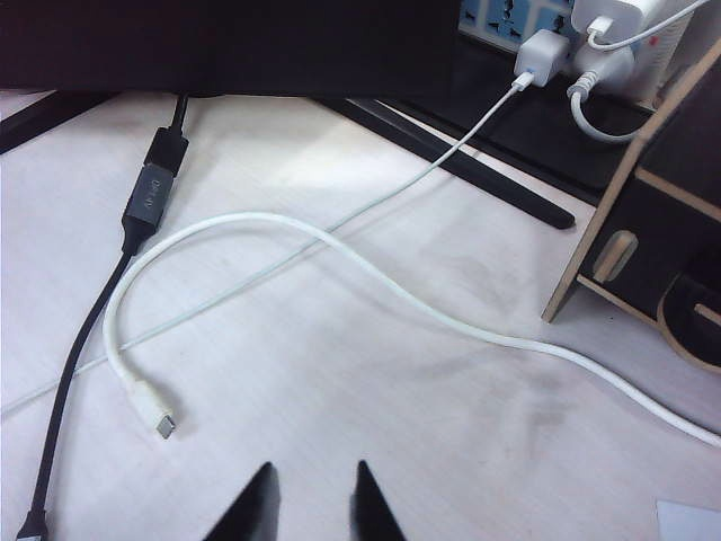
Is the point at <362, 438> further back in the scene than the point at <143, 71>? Yes or no?

No.

How far off is the point at <572, 42> from whoever took this picture? A rough figure will do. Reply in plain English.

Depth: 374 mm.

Figure out whether the point at <450, 467> or the point at <469, 237> is nearer the camera. Reply in plain English.

Should be the point at <450, 467>.

Work out how far the point at <374, 274> is from the camera's viewpoint. A rough figure will do. Reply in plain English.

Maybe 280 mm.

Range to the point at <286, 258>? A rough figure will do. Reply in plain English.

Somewhere near 298 mm.

